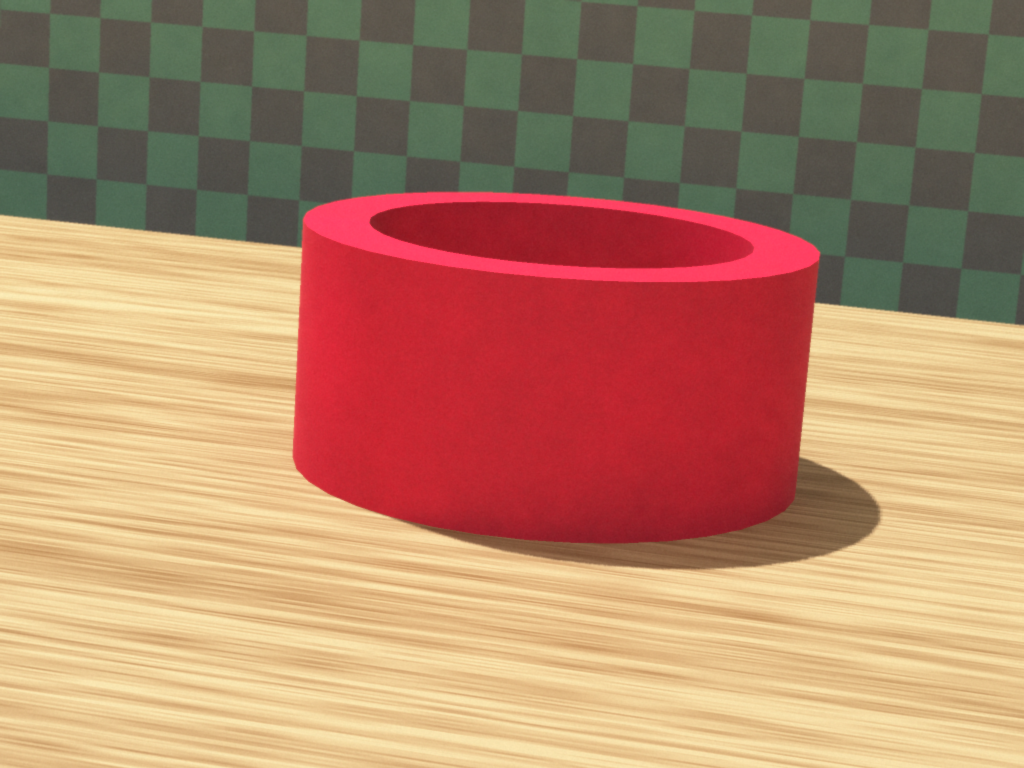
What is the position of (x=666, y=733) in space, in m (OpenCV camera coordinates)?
(0.022, 0.049, 0.303)

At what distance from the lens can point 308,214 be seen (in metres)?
0.427

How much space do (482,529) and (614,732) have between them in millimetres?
91

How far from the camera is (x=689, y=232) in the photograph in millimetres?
452

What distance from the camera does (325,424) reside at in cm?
40.7

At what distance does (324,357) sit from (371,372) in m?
0.015

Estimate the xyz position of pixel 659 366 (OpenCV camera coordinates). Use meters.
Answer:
(0.026, -0.003, 0.384)

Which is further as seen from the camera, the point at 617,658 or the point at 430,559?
the point at 430,559

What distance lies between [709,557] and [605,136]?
38.8cm

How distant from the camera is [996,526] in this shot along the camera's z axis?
0.417 meters

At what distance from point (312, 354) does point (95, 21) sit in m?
0.416

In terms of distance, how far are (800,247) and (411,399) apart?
9.0cm

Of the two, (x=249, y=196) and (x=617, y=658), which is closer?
(x=617, y=658)

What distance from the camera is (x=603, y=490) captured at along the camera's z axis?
0.386 meters

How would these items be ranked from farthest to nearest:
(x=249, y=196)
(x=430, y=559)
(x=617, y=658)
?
(x=249, y=196) > (x=430, y=559) > (x=617, y=658)

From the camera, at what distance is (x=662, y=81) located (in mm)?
746

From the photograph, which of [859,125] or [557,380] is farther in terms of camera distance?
[859,125]

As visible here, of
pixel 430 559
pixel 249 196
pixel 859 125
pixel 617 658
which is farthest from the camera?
pixel 249 196

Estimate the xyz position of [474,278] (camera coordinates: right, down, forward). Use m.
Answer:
(-0.007, -0.019, 0.380)

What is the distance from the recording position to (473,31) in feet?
2.487

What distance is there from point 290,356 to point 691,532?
0.155 metres

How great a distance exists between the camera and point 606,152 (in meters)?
0.756

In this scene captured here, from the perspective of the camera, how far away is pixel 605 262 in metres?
0.464
